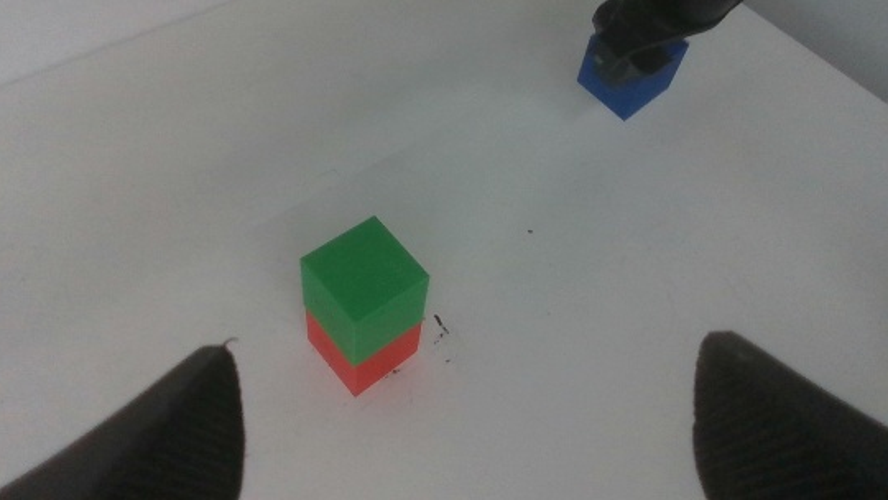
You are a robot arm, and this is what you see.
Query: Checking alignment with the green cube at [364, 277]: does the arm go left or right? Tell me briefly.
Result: Relative to my fingers, the green cube at [364, 277] is on my left.
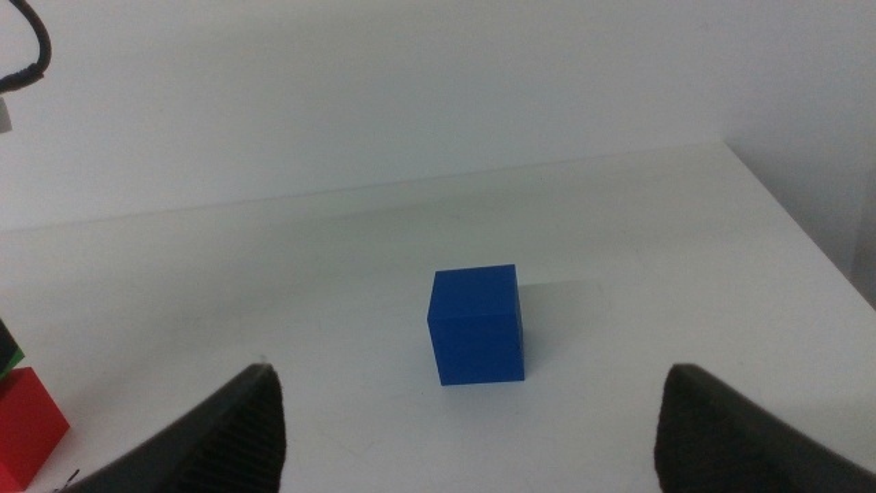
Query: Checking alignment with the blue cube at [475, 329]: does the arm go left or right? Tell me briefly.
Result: Relative to my fingers, the blue cube at [475, 329] is on my right.
